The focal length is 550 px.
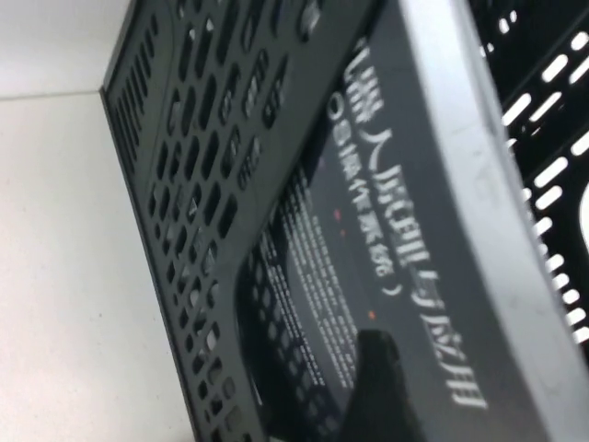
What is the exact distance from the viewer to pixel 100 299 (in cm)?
33.9

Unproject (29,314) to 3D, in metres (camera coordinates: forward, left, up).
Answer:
(0.320, 0.149, -0.049)

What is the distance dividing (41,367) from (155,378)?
64 millimetres

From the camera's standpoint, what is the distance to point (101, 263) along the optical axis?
345 millimetres

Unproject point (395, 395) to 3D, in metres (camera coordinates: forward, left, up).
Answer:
(0.083, -0.016, -0.025)

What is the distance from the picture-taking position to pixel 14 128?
1.116 feet

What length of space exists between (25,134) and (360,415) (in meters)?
0.33

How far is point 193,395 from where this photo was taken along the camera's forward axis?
0.32m

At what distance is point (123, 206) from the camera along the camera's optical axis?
0.36 meters

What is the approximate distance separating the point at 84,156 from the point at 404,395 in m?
0.32

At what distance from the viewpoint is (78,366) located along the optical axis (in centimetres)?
32.5

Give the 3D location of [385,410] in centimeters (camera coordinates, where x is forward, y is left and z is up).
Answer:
(7.9, -1.3, -2.6)

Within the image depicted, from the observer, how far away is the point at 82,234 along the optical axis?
1.129 feet

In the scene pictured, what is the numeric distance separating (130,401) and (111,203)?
123mm

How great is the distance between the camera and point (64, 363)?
0.32m

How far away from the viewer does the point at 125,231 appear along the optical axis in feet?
1.17

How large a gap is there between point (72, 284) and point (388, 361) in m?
0.28

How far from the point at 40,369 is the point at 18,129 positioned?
0.14 meters
